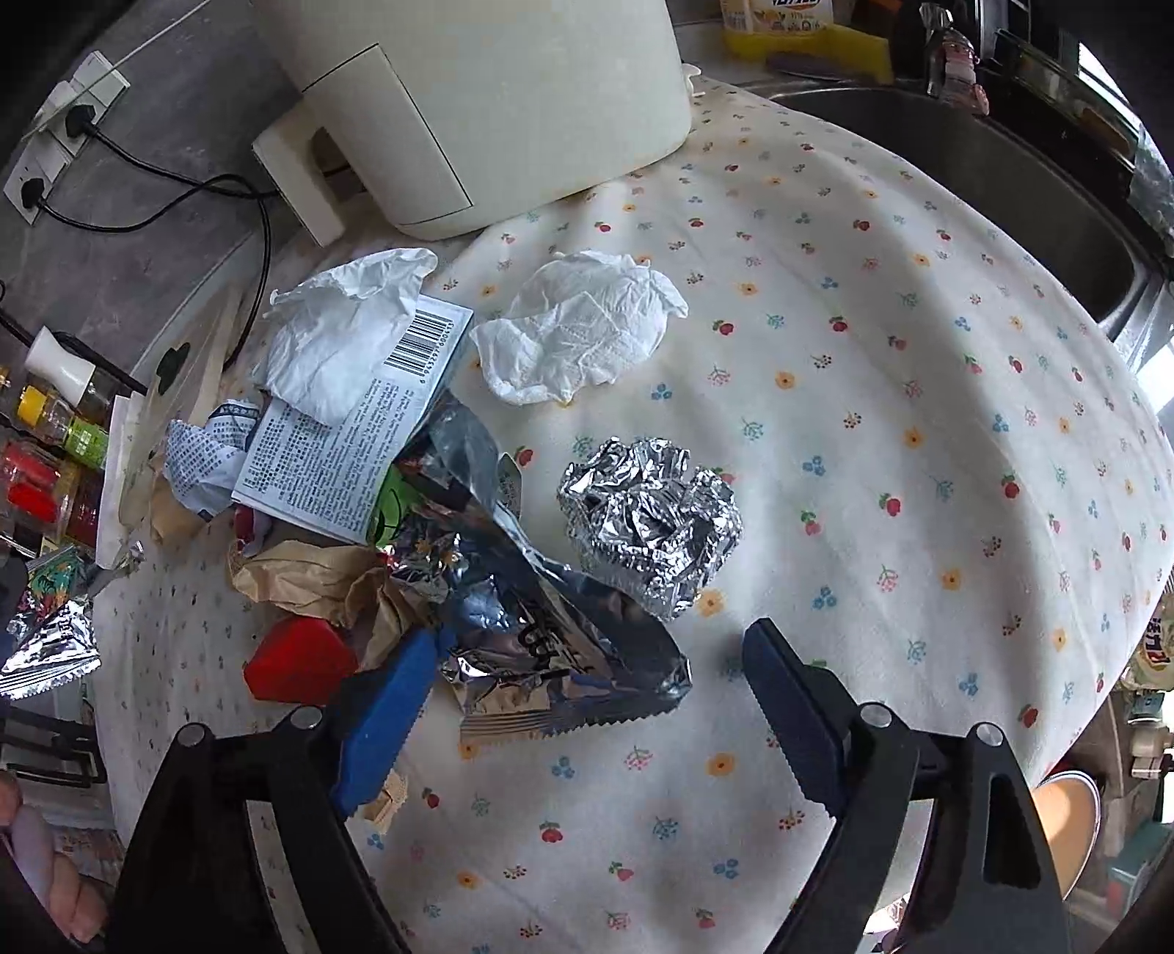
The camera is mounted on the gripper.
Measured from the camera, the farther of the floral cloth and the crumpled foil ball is the floral cloth.
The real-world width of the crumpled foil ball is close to 4.3 centimeters.
